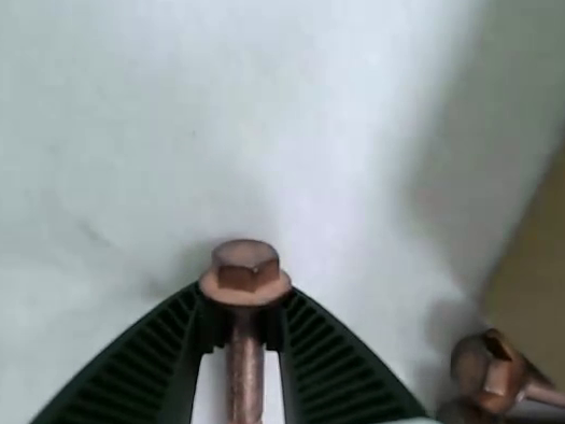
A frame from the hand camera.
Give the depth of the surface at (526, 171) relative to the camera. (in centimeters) Approximately 11.8 centimeters
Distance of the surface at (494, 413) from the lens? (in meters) Approximately 0.121 meters
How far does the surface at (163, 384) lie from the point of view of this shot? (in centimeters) Approximately 9.0 centimeters
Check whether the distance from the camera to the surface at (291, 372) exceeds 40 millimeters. Yep
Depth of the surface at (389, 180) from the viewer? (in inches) Approximately 4.6 inches
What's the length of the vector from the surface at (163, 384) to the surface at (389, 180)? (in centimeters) Approximately 6.8 centimeters
